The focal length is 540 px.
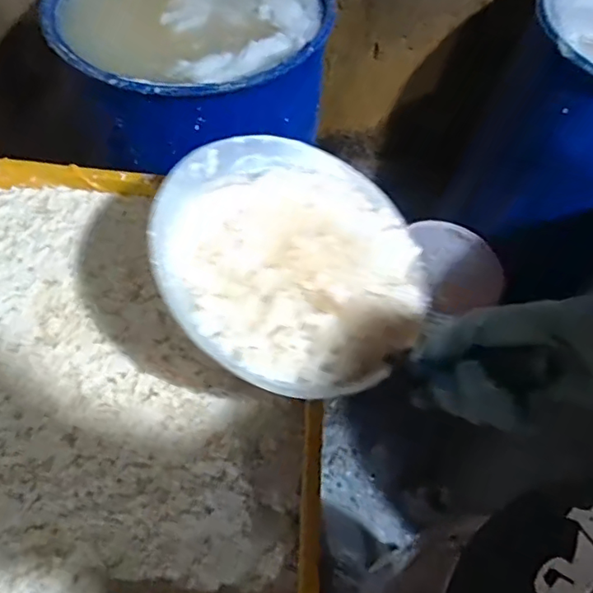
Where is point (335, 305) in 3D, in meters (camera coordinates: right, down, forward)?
(0.040, 0.009, 0.602)

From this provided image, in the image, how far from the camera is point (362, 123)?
6.000 feet

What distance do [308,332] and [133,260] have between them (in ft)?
0.857

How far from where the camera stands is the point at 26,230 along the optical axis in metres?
0.685

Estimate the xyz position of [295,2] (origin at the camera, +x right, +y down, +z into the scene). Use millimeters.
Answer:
(-6, -592, 1085)

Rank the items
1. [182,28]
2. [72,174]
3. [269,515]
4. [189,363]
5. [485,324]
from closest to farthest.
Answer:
1. [485,324]
2. [269,515]
3. [189,363]
4. [72,174]
5. [182,28]

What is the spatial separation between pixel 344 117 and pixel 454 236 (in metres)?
0.560

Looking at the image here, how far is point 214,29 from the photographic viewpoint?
1.037 meters

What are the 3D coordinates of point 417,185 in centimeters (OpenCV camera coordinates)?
(43.1, -40.7, 204.3)

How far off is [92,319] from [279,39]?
26.67 inches

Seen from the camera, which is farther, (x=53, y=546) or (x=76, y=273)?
(x=76, y=273)

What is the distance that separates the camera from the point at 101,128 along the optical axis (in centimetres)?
102.3

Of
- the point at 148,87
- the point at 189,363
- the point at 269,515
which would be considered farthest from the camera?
the point at 148,87

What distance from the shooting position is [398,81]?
1692 mm

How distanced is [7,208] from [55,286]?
0.152 metres

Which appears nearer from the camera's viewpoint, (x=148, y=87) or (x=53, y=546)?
(x=53, y=546)

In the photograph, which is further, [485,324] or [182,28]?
[182,28]

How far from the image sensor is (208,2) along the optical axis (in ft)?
3.552

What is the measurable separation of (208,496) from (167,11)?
0.938m

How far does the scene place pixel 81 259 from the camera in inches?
26.54

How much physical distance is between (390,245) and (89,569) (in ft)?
1.563

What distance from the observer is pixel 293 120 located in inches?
42.79

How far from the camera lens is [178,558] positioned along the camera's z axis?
0.523 meters
